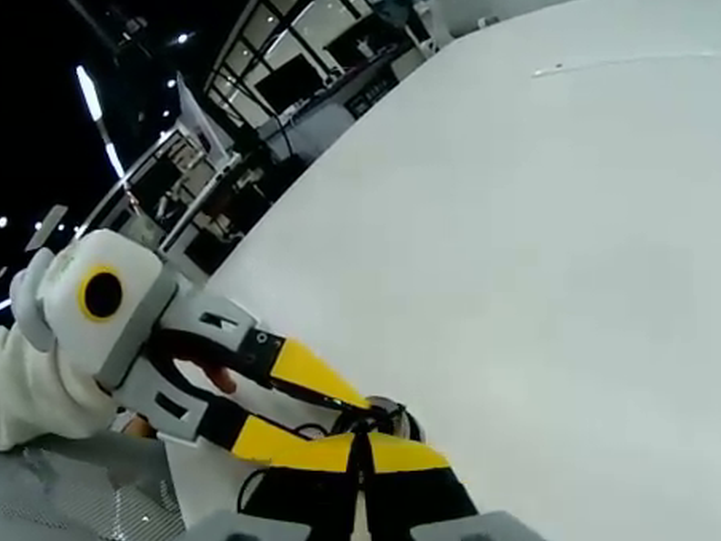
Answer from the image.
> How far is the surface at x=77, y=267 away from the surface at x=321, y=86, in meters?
2.939 m
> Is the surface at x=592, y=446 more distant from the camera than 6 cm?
yes
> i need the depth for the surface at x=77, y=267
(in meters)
0.102 m
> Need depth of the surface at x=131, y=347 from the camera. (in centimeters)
12.2 cm
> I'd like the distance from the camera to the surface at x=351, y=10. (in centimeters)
287.2 cm
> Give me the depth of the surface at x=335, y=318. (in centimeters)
24.4 cm
